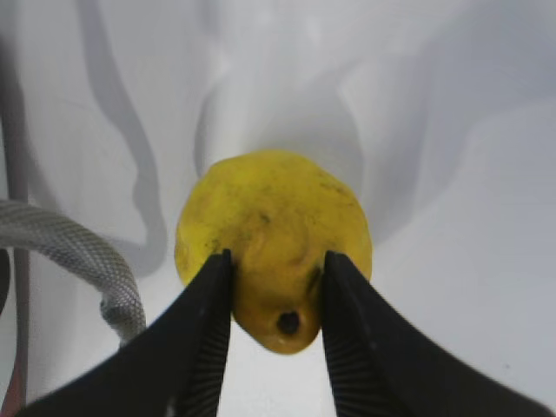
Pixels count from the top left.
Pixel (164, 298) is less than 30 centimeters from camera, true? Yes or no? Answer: yes
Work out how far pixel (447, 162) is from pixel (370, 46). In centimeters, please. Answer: 5.9 centimeters
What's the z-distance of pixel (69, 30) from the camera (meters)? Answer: 0.186 meters
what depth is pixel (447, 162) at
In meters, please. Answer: 0.182 meters
